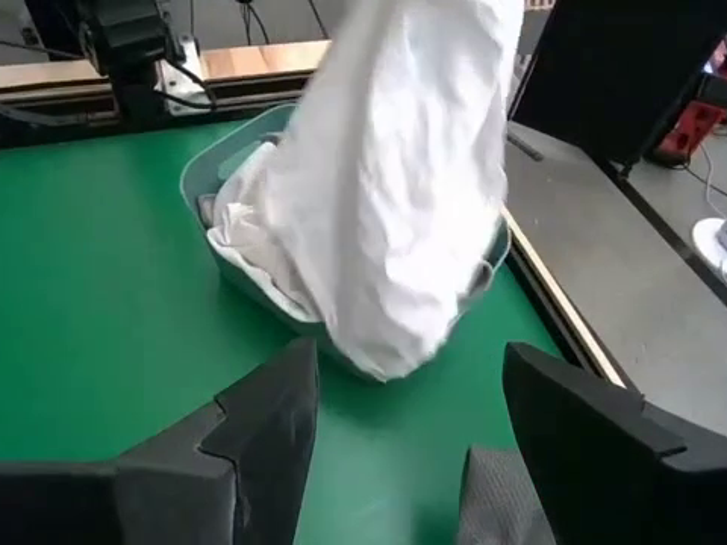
distance left right from fingers to the waffle-textured grey cloth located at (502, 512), in centimeters?
Best guess: 7.0 centimetres to the right.
To get the waffle-textured grey cloth straight ahead of the gripper, up or down in its camera view?
Direction: down.
How far ahead of your fingertips is the waffle-textured grey cloth, counting only the way the gripper faces, in centimeters?
Around 13.0 centimetres forward.
